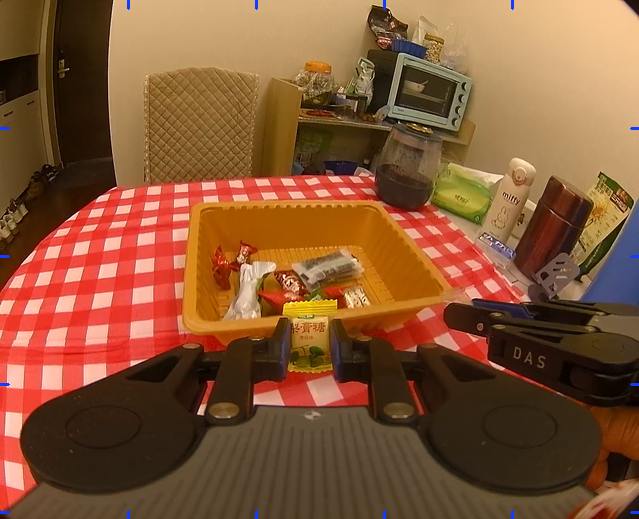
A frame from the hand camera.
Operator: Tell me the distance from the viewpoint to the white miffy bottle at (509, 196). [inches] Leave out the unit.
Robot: 19
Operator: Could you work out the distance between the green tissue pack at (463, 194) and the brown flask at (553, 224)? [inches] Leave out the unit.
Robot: 9
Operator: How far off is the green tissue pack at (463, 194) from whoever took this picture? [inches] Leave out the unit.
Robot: 24
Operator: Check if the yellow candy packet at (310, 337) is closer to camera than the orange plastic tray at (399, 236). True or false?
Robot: true
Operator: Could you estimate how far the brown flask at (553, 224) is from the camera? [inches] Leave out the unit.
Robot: 16
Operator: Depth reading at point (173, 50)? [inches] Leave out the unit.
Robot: 36
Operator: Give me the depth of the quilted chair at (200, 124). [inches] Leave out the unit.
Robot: 38
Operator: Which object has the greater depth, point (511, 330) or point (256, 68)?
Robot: point (256, 68)
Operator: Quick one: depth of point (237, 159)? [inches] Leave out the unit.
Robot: 43
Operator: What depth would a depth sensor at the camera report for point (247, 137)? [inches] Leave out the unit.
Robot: 42
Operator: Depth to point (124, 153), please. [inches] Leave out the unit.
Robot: 43
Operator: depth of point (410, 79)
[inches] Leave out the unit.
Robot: 41
